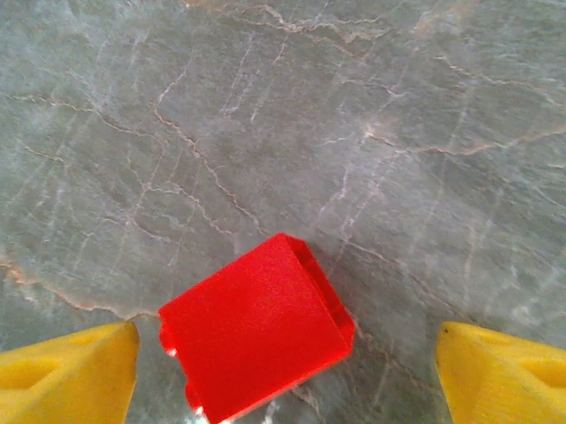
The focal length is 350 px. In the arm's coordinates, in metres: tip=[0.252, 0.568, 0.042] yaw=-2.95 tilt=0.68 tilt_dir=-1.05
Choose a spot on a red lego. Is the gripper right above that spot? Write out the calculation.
Red lego: pixel (263, 324)
Where the gripper would land: (287, 339)
Gap right in the image ≈ -0.002 m
Gap up in the image ≈ 0.006 m
Image right, in the arm's axes = (cos(yaw), sin(yaw)) = (cos(-2.95), sin(-2.95)) = (-0.982, -0.190)
Image up, in the arm's axes = (-sin(yaw), cos(yaw)) = (0.190, -0.982)
Move = gap right × image right + gap up × image up = -0.002 × (-0.982, -0.190) + 0.006 × (0.190, -0.982) = (0.003, -0.006) m
Goal = tip + move = (0.252, 0.568) + (0.003, -0.006) = (0.255, 0.562) m
Distance to move = √(0.003² + (-0.006)²) = 0.007 m
Lined up (within 0.02 m)? 0.007 < 0.02, so yes
